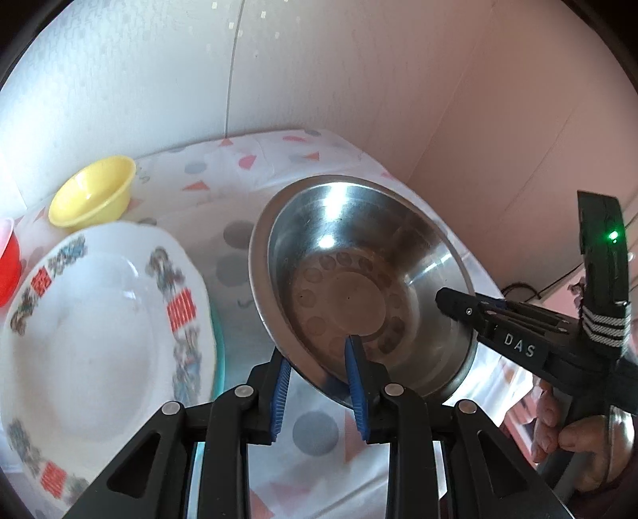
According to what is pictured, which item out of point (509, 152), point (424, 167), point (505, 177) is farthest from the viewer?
point (424, 167)

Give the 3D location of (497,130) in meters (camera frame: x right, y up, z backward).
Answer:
(0.550, 0.439, -0.493)

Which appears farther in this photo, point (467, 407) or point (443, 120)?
point (443, 120)

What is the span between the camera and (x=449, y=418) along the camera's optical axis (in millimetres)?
62

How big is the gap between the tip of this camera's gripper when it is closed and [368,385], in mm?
53

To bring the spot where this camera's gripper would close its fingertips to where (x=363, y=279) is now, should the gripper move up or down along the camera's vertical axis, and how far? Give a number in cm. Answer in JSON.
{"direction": "up", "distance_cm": 3.1}

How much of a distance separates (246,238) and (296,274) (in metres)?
0.06

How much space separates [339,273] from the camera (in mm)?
181

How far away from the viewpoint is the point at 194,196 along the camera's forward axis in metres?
0.21

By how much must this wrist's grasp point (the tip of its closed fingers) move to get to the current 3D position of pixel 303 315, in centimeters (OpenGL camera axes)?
(-0.9, 0.8, -2.6)

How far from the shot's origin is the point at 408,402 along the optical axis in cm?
6.7

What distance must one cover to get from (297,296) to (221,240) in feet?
0.27

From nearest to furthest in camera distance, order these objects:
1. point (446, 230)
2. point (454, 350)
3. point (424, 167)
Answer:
point (454, 350), point (446, 230), point (424, 167)

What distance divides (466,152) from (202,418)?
2.896 feet

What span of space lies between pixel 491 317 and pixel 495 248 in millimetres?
761

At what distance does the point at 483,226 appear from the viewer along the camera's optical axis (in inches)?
26.88

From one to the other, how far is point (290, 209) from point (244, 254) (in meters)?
0.07

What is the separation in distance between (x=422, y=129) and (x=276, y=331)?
78.2 cm

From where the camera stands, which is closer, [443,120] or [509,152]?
[509,152]

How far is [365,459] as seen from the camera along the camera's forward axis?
11.8 cm

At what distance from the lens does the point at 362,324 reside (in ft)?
0.55

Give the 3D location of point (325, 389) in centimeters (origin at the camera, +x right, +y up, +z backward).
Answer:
(0.4, -4.9, -9.7)

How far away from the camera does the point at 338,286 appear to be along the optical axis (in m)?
0.18

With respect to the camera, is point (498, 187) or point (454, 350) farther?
point (498, 187)

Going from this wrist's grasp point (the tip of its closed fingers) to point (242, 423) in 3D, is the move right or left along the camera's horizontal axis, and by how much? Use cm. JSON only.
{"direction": "left", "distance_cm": 2.2}

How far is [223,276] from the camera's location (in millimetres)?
170

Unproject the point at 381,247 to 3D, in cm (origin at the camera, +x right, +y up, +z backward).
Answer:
(5.2, 2.1, -19.0)
